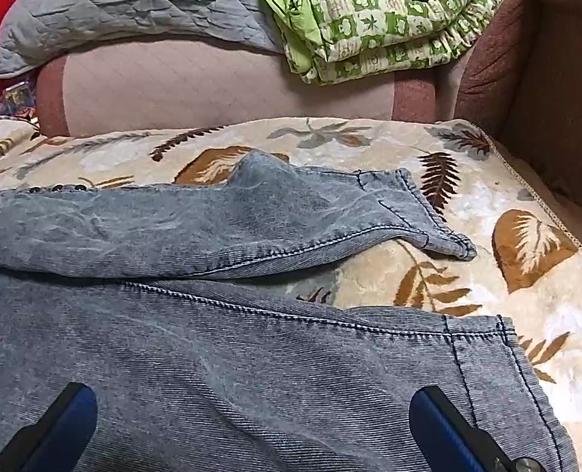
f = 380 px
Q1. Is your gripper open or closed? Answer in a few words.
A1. It is open.

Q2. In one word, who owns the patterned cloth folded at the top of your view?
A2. Unknown

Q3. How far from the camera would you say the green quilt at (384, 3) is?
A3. The green quilt at (384, 3) sits about 50.7 centimetres away.

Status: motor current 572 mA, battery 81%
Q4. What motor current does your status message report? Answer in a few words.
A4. 572 mA

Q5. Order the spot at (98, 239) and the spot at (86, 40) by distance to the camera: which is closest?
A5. The spot at (98, 239) is closer.

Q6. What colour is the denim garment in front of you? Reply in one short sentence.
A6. The denim garment is grey.

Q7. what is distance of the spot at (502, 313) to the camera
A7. Somewhere near 26.8 centimetres.

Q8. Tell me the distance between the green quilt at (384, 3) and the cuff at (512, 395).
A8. About 56.2 centimetres.

